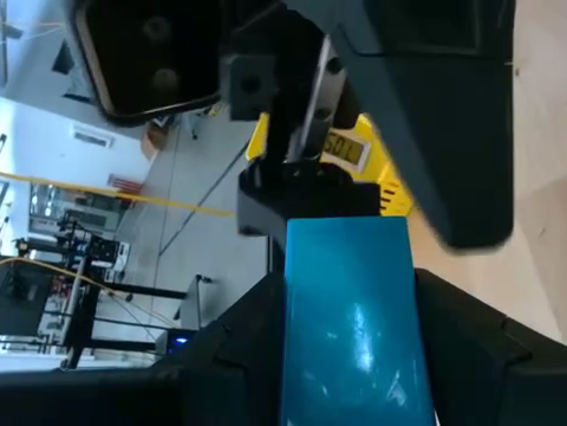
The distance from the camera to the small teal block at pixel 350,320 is 0.09 m.
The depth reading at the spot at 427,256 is 0.30 m.
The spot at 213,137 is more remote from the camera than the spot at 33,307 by 1.73 m.
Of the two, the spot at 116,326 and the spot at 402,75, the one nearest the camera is the spot at 402,75.
